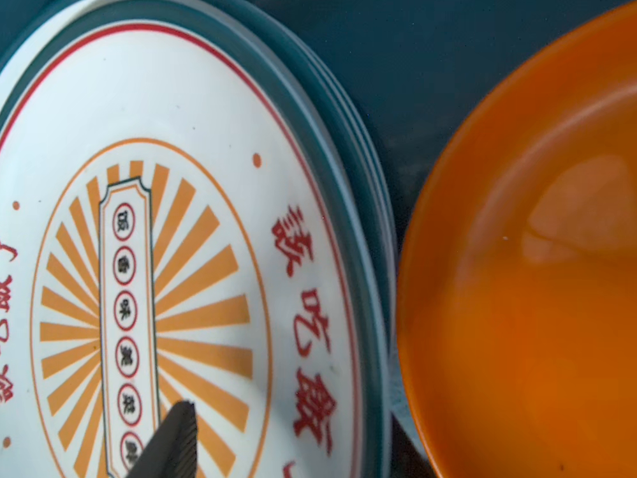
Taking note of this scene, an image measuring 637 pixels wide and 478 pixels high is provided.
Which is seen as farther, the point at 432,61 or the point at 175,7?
the point at 432,61

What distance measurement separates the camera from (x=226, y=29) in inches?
3.95

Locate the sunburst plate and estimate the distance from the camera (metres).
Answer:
(142, 239), 0.131 metres

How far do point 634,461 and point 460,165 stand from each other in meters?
0.084

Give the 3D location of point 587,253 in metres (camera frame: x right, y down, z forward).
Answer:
(0.070, 0.002, 0.122)

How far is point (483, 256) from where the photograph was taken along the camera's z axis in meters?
0.125

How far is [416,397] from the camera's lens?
0.123m

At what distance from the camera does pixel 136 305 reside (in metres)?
0.133

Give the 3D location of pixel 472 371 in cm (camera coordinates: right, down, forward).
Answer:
(4.1, 3.3, 12.8)

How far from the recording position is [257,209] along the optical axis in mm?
106

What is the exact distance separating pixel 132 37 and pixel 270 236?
7.2 cm

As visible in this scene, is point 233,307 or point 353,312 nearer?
point 353,312

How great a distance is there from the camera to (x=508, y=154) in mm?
116

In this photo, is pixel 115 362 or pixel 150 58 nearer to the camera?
pixel 150 58

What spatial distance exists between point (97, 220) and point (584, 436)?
0.154 m

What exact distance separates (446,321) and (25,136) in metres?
0.153

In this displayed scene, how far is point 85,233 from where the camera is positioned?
141 mm

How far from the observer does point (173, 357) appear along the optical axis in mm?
127
